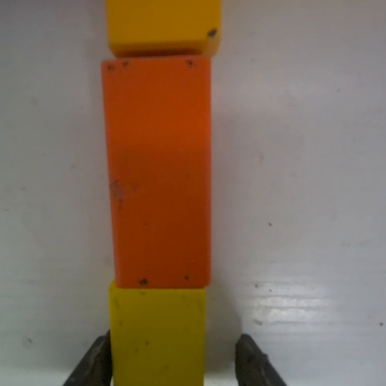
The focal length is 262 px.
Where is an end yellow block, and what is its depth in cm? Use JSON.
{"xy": [158, 358], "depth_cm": 8.4}
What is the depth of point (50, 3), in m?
0.079
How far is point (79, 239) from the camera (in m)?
0.093
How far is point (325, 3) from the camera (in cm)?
7.5
